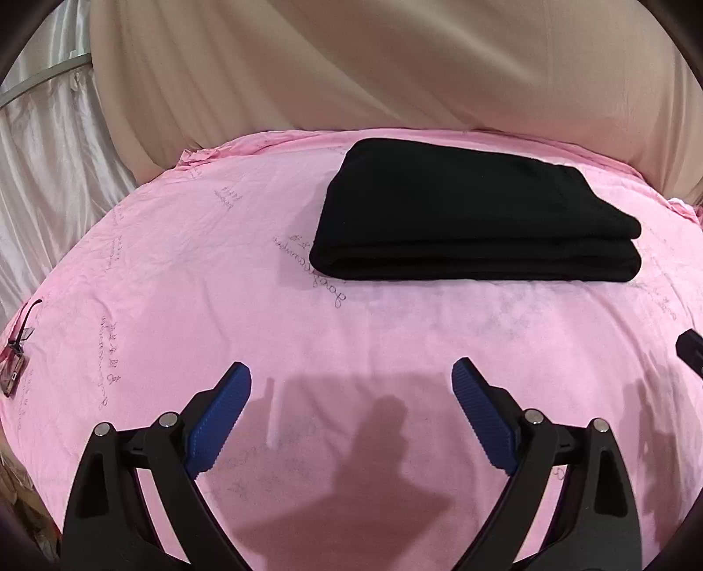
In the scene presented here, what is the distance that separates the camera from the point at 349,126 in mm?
454

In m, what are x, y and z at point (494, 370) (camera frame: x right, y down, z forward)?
(0.092, 0.053, 0.148)

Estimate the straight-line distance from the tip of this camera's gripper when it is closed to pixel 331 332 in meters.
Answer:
0.046

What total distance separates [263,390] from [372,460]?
0.247ft

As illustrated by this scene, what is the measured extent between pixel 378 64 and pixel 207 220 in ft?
1.182

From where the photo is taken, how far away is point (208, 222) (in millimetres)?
325

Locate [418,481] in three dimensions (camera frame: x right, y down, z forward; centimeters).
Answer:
(3.4, 9.6, 10.6)

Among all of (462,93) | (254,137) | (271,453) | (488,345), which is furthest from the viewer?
(254,137)

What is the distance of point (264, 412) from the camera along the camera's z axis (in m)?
0.138

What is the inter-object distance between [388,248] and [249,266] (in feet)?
0.416

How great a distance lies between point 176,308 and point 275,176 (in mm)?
274

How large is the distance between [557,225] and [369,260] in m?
0.158

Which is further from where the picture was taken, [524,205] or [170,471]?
[524,205]

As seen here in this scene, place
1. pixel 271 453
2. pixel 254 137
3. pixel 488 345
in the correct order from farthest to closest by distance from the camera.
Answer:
pixel 254 137, pixel 488 345, pixel 271 453

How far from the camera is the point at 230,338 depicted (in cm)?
17.8

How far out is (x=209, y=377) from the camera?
0.156 m

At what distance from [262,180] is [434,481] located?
431 mm

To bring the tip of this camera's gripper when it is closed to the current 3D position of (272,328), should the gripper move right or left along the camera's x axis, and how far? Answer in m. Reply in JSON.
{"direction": "left", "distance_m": 0.053}

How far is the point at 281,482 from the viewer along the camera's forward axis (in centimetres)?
10.9

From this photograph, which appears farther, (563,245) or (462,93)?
(462,93)

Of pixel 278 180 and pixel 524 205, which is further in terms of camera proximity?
pixel 278 180

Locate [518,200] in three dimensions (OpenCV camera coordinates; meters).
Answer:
(0.142, -0.073, 0.188)

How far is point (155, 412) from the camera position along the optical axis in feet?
0.448

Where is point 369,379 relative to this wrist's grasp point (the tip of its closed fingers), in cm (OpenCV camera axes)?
(1.2, 1.8, 1.9)

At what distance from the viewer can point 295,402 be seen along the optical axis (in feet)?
0.465

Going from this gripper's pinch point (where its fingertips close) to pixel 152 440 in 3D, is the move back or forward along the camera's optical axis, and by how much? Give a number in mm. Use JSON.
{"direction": "back", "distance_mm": 76}

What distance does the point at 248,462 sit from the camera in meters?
0.117
